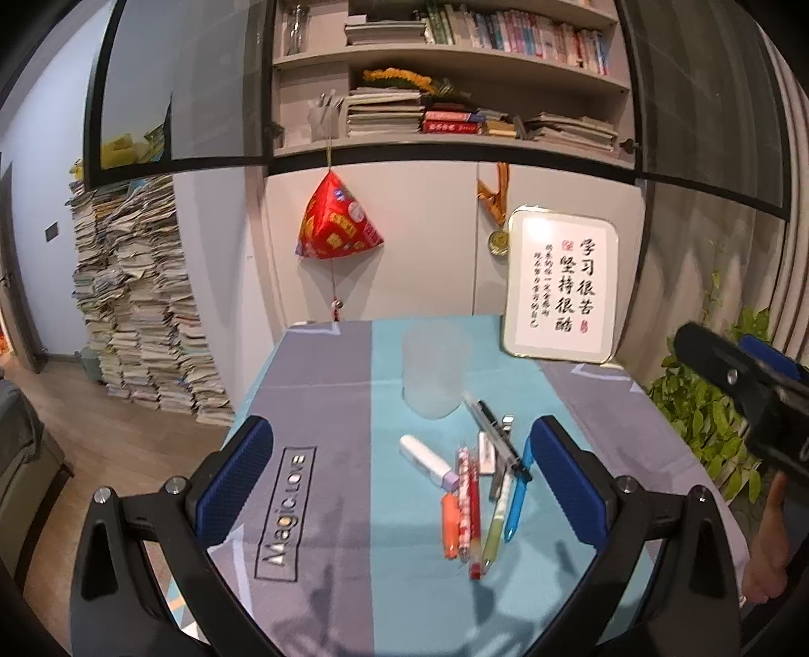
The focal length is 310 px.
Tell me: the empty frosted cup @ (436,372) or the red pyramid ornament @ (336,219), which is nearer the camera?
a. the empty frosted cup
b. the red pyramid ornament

a

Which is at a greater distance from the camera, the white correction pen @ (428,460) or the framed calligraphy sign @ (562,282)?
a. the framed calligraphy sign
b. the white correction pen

a

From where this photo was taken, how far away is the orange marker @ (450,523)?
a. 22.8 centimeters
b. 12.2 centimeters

a

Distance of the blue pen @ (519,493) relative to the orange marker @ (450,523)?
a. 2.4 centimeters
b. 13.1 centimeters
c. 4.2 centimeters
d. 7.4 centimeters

d

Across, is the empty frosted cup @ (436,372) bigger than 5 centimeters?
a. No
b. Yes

b

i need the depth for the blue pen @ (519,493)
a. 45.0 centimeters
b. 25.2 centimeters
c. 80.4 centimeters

b

